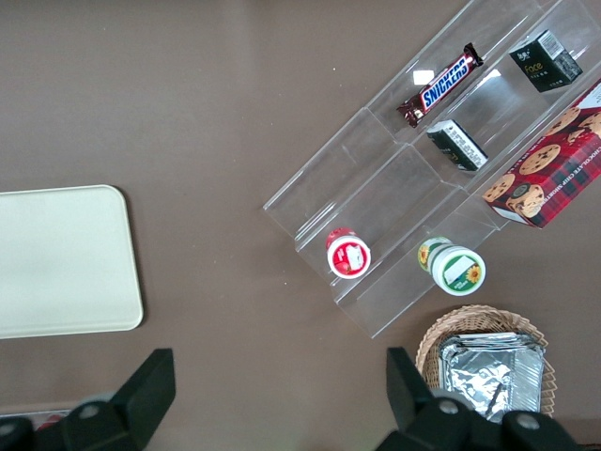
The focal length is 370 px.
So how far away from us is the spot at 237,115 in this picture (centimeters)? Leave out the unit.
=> 58.1
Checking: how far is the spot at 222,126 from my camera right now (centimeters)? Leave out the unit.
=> 58.5
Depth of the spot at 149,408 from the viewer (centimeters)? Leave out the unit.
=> 12.1
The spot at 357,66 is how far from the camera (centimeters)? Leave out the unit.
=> 56.8
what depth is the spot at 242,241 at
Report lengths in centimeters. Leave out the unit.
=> 61.7
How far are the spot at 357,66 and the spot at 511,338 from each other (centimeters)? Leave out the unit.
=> 47.9
